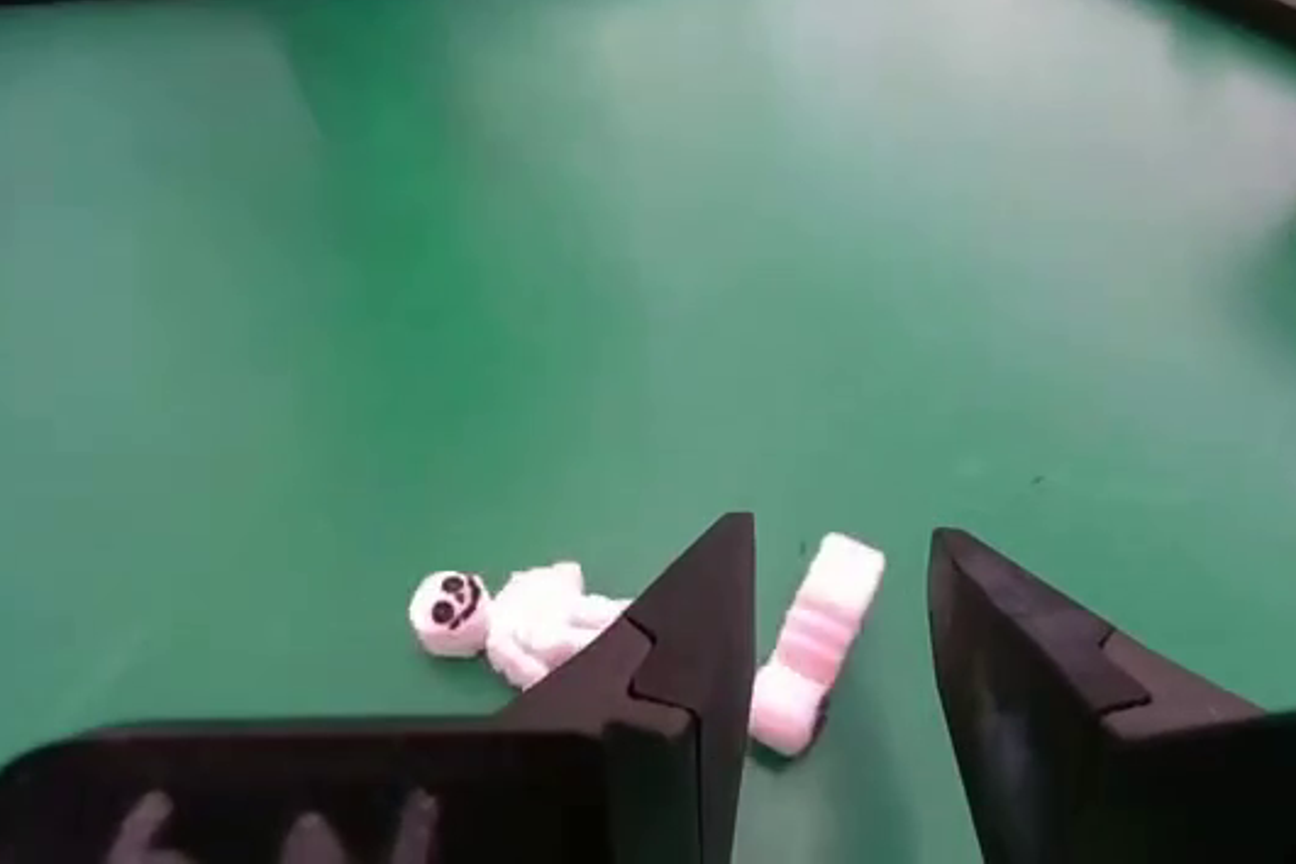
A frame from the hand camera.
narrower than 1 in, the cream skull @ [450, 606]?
yes
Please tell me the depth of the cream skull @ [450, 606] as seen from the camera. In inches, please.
The camera is 4.9 in from the cream skull @ [450, 606].
